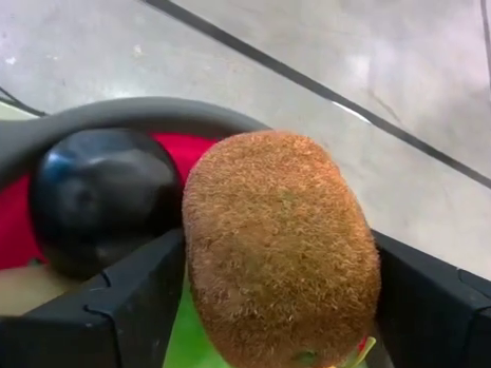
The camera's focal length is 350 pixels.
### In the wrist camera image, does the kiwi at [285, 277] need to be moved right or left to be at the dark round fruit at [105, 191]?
left

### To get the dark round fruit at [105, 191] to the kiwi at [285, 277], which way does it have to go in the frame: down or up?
down

